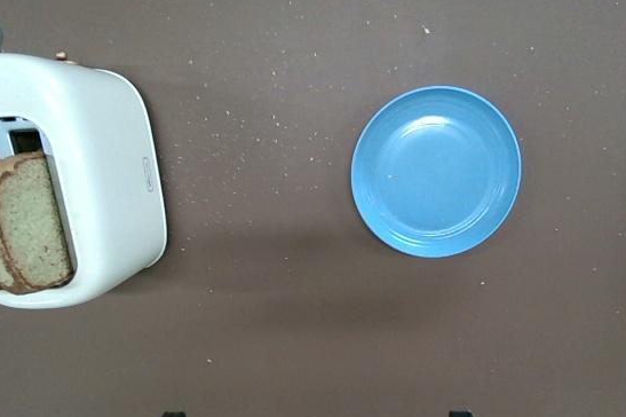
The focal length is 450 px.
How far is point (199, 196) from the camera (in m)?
0.54
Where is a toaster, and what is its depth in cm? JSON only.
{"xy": [80, 113], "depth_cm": 37.8}
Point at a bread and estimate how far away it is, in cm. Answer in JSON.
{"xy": [21, 240], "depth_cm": 33.8}
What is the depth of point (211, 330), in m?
0.59
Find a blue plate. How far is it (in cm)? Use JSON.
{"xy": [436, 168], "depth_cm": 52.9}
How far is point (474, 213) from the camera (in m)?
0.54
